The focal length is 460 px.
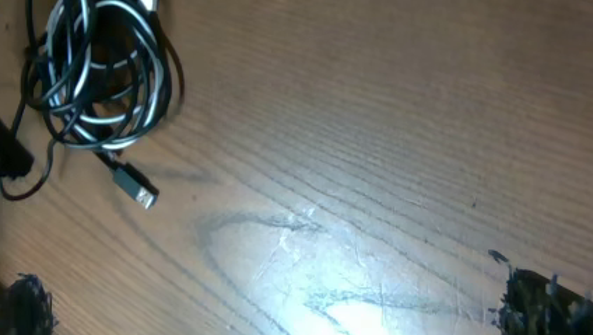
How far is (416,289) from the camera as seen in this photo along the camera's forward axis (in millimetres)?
268

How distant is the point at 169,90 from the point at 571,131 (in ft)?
0.81

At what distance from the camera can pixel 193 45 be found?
0.31 meters

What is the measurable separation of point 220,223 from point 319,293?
0.08 metres

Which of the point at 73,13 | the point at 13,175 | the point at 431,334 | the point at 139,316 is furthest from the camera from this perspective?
the point at 139,316

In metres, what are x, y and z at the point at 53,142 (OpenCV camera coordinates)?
(-0.205, -0.021, 0.370)

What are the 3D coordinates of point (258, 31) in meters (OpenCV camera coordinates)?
(-0.025, -0.088, 0.292)

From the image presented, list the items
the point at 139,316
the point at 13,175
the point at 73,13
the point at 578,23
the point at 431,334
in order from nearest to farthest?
1. the point at 578,23
2. the point at 431,334
3. the point at 13,175
4. the point at 73,13
5. the point at 139,316

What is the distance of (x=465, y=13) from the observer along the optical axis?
0.25 meters

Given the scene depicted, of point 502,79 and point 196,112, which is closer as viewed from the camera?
point 502,79

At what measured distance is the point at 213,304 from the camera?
0.32 metres

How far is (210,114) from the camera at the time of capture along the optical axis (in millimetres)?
310

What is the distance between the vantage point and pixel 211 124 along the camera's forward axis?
31.1cm

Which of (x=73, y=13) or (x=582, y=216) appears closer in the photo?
(x=582, y=216)

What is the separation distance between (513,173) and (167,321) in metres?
0.26

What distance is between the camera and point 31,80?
37.0 cm

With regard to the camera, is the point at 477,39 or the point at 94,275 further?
the point at 94,275

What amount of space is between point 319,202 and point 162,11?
0.18 m

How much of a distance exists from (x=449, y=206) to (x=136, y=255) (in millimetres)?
231

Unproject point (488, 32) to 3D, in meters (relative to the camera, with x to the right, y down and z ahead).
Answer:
(0.101, -0.071, 0.242)

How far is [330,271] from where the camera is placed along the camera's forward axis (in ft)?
0.94

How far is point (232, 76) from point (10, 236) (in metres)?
0.27

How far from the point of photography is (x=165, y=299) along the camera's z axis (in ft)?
1.11
